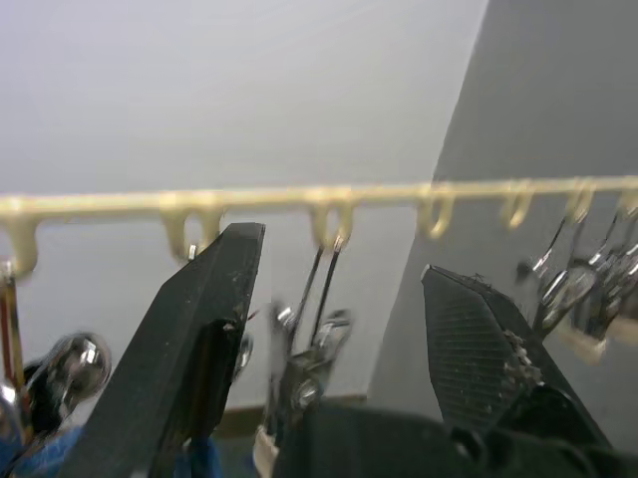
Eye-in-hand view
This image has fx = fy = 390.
is pixel (x=201, y=300) closer than 20 centimetres to the camera
1: Yes
2: No
1
Depth estimate for pixel (x=227, y=349), please.
1: 13.2 centimetres
2: 6.7 centimetres
3: 3.4 centimetres
2
How far back from the lens is pixel (x=481, y=329)?
1: 13.2 centimetres
2: 7.8 centimetres
2
Is pixel (x=440, y=333) less than 15 centimetres away from where the picture was taken?
1: Yes
2: No
1
Which sits closer to the camera, pixel (x=531, y=392) or pixel (x=449, y=308), in this frame?
1: pixel (x=449, y=308)
2: pixel (x=531, y=392)
2
i need the depth for pixel (x=482, y=300)
1: 8.2 centimetres
2: 5.3 centimetres
3: 3.4 centimetres
4: 2.2 centimetres
1
